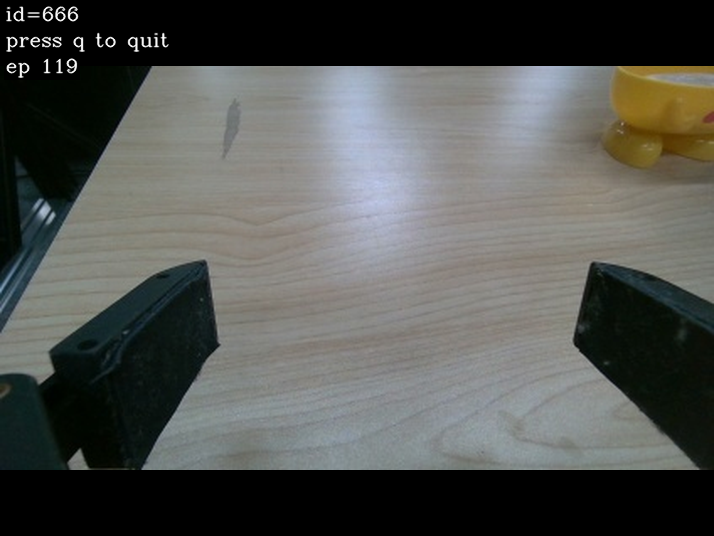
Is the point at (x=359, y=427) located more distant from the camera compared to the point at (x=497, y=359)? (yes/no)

no

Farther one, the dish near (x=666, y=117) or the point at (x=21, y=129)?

the point at (x=21, y=129)

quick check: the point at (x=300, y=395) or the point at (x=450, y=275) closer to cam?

the point at (x=300, y=395)

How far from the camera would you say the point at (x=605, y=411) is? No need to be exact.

about 130mm

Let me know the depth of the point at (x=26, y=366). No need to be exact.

about 128mm

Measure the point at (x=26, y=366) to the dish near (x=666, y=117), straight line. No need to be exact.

about 354mm

